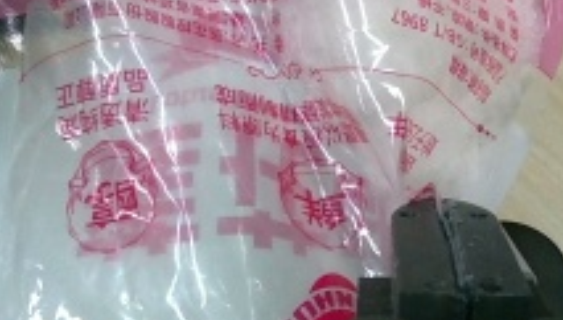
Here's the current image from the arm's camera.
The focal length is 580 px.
true distance point column 458, row 284 to point column 458, row 310 = 0.004 m.
point column 458, row 310 vs point column 527, row 186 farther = Point column 527, row 186.
foreground pick, point column 519, row 313 vs point column 421, row 228 = Point column 519, row 313.
point column 458, row 284-point column 442, row 228 closer to camera = Point column 458, row 284.
point column 455, row 263 depth (from camera) = 0.084 m.
